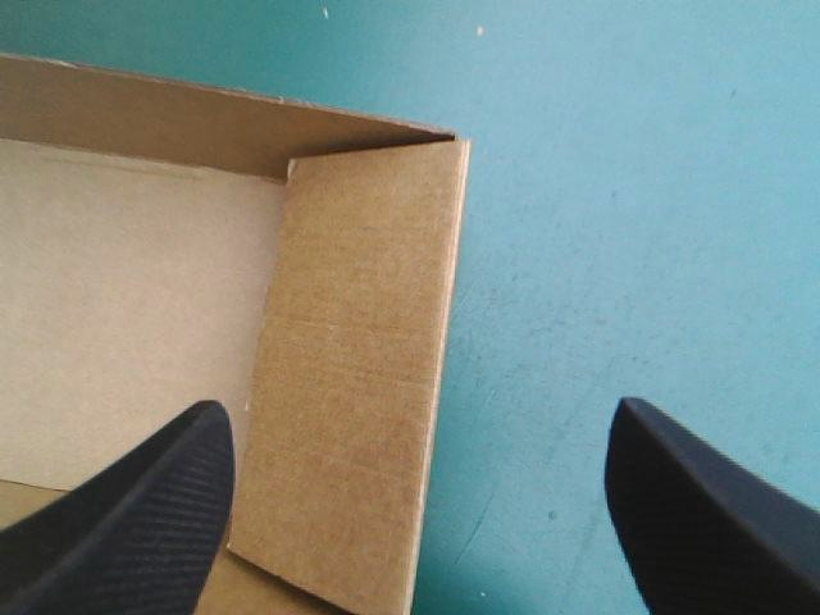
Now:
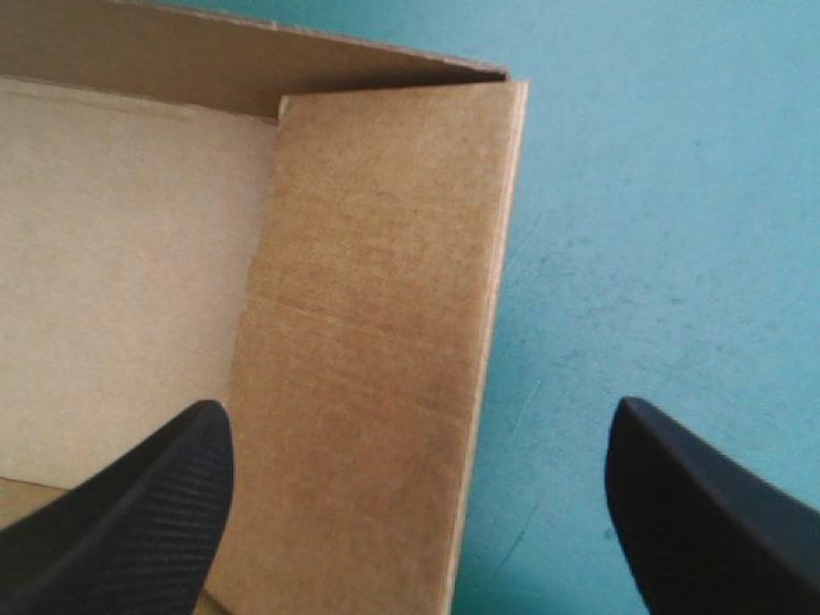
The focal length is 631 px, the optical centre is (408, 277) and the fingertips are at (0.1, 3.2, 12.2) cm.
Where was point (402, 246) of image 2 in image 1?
[383, 266]
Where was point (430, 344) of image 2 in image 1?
[405, 334]
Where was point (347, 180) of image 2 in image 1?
[341, 220]
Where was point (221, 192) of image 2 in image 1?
[228, 240]
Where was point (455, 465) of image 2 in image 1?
[423, 418]
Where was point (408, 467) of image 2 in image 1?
[390, 425]
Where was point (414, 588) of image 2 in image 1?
[397, 509]
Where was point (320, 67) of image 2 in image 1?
[316, 133]
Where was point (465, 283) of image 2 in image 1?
[428, 288]
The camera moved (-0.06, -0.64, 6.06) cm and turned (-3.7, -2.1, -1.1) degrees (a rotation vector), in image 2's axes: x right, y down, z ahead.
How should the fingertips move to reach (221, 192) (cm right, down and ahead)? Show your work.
In image 1: (228, 240)
Lens distortion: small
Without the rotation = (228, 240) rotated by (3.7, 2.1, 1.1) degrees = (253, 196)
Parallax in x = 253 − 221 = 32 px
Pixels from centre = 253 − 408 = -155 px
Depth = (focal length × move right − pixels from centre × move ahead) ÷ parallax = (631 × (-0.06) − (-155) × 6.06) ÷ 32 = (-37.86 − (-939.3)) ÷ 32 = 901.44 ÷ 32 = 28.2 cm
Right of the camera = (x − centre x) × depth ÷ focal length = (221 − 408) × 28.2 ÷ 631 = -8.4 cm
Down from the camera = (y − centre y) × depth ÷ focal length = (192 − 277) × 28.2 ÷ 631 = -3.8 cm
Offset = (right, down, depth) − fingertips = (-8.4, -3.8, 28.2) − (0.1, 3.2, 12.2) = (-8.5, -7.0, 16.0) cm
Between the fingers? no
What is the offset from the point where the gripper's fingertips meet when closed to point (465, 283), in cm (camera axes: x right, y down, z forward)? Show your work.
In image 1: (428, 288)
Lens distortion: too large to triangulate
Depth ≈ 16.8 cm
Right of the camera = (x − centre x) × depth ÷ focal length = (465 − 408) × 16.8 ÷ 631 = 1.5 cm
Down from the camera = (y − centre y) × depth ÷ focal length = (283 − 277) × 16.8 ÷ 631 = 0.2 cm
Offset = (right, down, depth) − fingertips = (1.5, 0.2, 16.8) − (0.1, 3.2, 12.2) = (1.4, -3.0, 4.6) cm
Between the fingers? no
